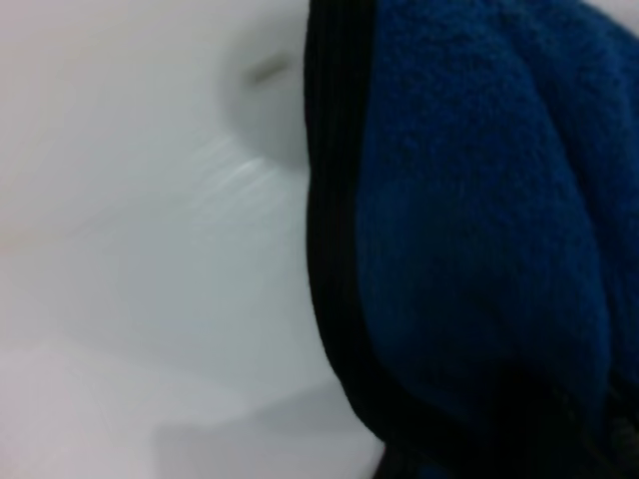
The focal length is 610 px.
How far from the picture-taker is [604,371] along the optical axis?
12.8 cm

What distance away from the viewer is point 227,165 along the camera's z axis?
0.13m

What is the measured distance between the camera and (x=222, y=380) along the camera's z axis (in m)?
0.14

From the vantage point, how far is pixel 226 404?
13.7 centimetres

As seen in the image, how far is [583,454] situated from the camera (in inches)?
3.64

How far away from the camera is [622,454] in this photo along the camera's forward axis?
10.8 cm

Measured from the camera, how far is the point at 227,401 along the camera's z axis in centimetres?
13.7

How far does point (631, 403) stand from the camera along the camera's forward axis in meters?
0.11
